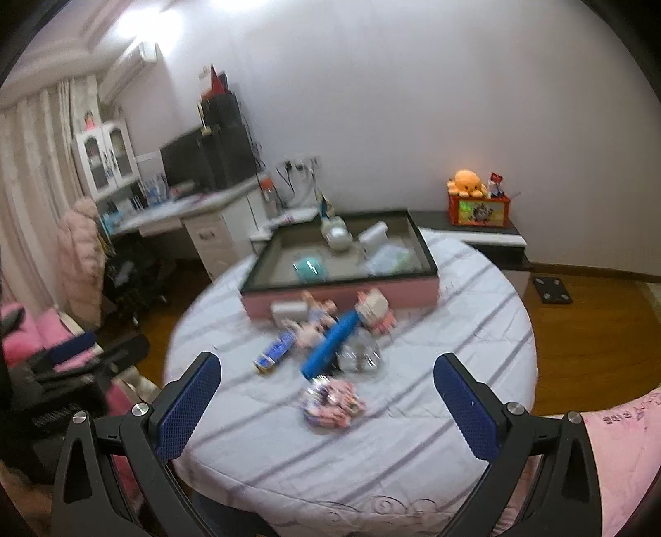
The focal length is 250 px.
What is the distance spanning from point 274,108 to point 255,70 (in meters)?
0.310

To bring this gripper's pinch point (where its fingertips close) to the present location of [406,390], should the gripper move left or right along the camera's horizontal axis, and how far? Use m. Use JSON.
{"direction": "right", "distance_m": 0.082}

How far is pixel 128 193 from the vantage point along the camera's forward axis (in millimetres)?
1844

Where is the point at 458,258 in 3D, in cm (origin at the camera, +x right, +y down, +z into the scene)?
(23.3, -4.3, 40.4)

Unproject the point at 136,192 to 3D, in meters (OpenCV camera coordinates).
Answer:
(-1.874, -0.904, 1.900)

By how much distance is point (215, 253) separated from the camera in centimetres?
132.2

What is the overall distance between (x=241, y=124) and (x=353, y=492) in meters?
1.645

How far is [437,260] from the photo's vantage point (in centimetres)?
41.3

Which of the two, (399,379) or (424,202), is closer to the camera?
(399,379)

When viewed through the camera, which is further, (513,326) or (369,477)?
(513,326)

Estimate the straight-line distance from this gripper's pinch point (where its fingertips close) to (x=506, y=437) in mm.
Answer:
95

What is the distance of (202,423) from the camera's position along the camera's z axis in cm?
23.7

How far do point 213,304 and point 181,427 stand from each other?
0.393 metres

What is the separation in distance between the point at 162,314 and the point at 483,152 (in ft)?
7.972

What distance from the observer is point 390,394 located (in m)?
0.239

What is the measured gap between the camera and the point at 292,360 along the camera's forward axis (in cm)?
30.2

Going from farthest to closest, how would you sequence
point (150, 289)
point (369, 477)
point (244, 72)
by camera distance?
1. point (150, 289)
2. point (244, 72)
3. point (369, 477)

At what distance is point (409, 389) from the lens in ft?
0.779

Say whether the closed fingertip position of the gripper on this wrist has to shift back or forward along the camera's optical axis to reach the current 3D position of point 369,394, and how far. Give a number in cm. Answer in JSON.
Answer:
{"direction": "forward", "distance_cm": 11.5}

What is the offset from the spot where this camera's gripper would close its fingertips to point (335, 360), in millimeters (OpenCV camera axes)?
(10, 52, 154)

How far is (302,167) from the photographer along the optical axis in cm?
142.7

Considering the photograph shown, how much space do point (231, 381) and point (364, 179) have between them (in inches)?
53.14

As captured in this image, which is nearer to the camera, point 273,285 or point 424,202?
point 273,285

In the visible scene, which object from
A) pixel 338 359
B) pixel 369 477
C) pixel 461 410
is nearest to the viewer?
pixel 461 410

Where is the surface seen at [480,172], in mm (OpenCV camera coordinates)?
(856, -613, 1124)

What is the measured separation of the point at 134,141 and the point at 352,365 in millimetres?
2694

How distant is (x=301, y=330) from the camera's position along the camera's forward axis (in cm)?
29.7
